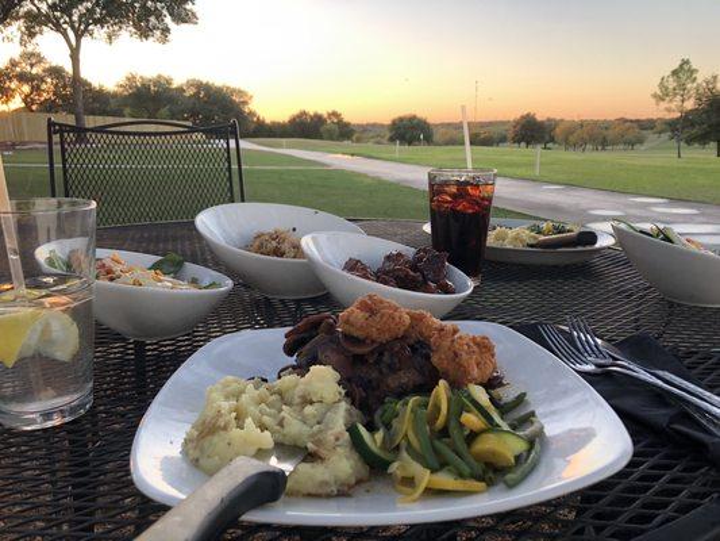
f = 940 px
Find the depth of the salad bowl at column 157, row 300. I need it in mm. A rough figure will do. Say it as you would aloud. -> Seven hundred forty-three millimetres.
Depth to the small white plate at column 373, row 501, please. I need it in mm. A rough figure will do. Say it as you would aloud. -> Five hundred forty-two millimetres.
Find the distance between the mashed potato at column 281, row 424 and the camera. I need it in mm. A rough figure will do. Say it as you would aloud. -> Five hundred eighty-three millimetres.
i need the depth for the surface at column 62, row 299
I need it in mm. A rough figure will do. Say it as you would aloud. -> Six hundred fifty-nine millimetres.
Which of these is closer to the viewer: the surface at column 339, row 348 or the surface at column 228, row 214? -> The surface at column 339, row 348.
What depth does the camera see the surface at column 287, row 452 at in mm? A rough figure will do. Say it as you would aloud. -> Five hundred seventy-one millimetres.
How far is the small white plate at column 373, row 501 away from the surface at column 339, row 348 in mm? A rough figure will do. Say it as you would aloud. -> One hundred twenty-eight millimetres.
